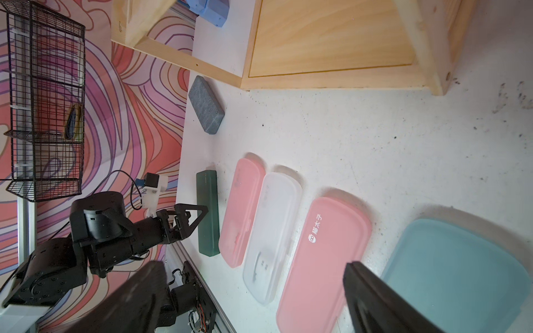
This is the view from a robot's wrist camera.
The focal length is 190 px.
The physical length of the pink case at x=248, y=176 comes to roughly 22.2 centimetres.
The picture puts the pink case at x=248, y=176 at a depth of 37.4 centimetres.
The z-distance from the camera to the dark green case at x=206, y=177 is 47.8 centimetres.
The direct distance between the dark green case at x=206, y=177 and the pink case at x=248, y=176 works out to 15.4 centimetres.
